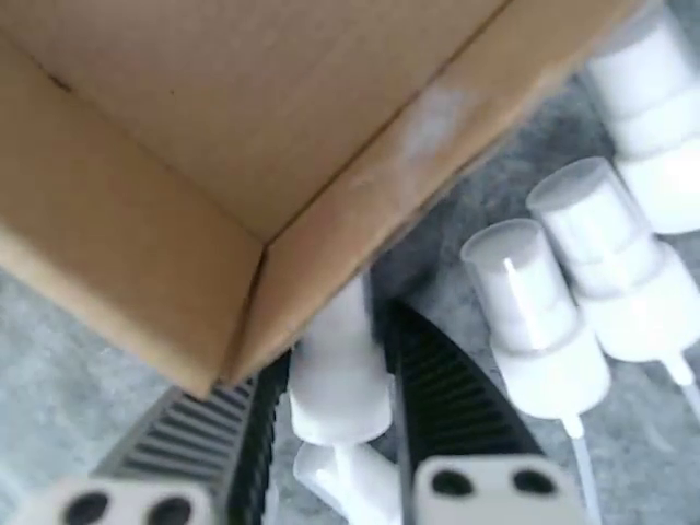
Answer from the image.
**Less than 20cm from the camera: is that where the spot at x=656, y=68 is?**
yes

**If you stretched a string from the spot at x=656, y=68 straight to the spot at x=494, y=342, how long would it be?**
61mm

